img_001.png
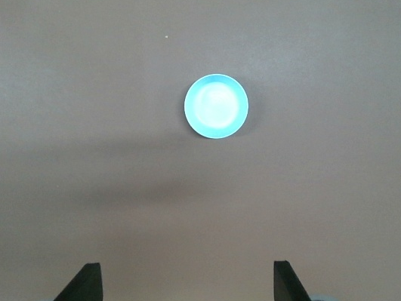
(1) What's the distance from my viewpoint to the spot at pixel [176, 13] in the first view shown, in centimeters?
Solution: About 56.4cm
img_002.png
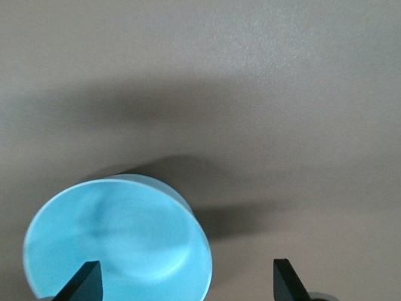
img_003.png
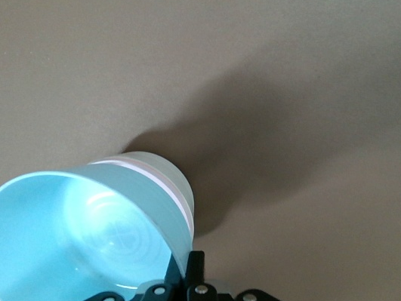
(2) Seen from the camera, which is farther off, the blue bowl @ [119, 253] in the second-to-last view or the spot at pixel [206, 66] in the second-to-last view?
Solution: The blue bowl @ [119, 253] in the second-to-last view
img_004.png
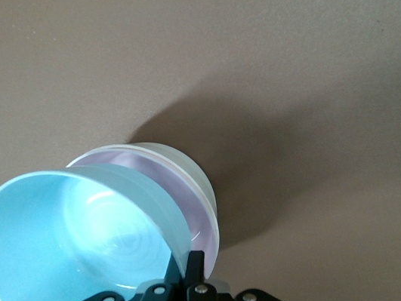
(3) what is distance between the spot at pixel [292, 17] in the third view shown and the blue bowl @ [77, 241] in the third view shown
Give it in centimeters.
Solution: About 22.2cm
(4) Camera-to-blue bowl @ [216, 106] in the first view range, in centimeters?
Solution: About 58.5cm
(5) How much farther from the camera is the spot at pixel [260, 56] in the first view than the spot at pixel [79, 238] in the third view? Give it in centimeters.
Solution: 36.9cm
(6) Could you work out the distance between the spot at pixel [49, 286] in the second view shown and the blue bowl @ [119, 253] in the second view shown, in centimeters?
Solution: About 5.2cm
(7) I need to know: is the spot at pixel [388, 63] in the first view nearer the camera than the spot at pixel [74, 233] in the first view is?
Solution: Yes
